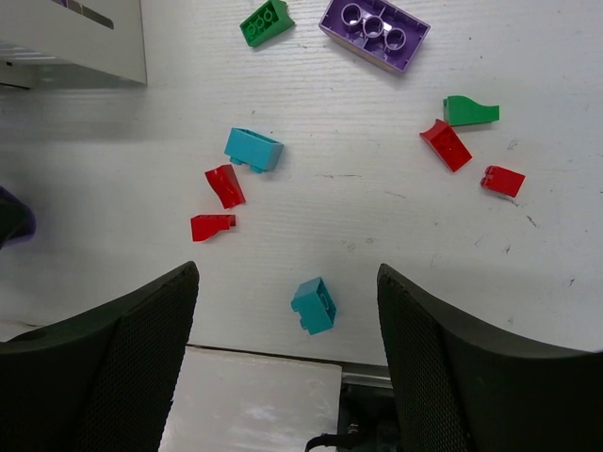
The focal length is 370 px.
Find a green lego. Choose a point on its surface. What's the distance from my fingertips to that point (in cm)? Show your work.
Where the fingertips would meet: at (286, 272), depth ≈ 14.9 cm
Green lego: at (462, 112), depth ≈ 24.1 cm
Forward = object depth − fingertip depth = 24.1 − 14.9 = 9.2 cm
Right of the fingertips ≈ 11.2 cm
Down from the fingertips ≈ -9.5 cm
Straight-line distance = √(forward² + right² + down²) = √(9.2² + 11.2² + (-9.5)²) = 17.3 cm
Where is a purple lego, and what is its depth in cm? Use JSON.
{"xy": [373, 28], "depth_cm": 24.1}
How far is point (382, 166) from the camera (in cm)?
27.2
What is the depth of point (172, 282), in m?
0.122
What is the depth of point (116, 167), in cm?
30.9
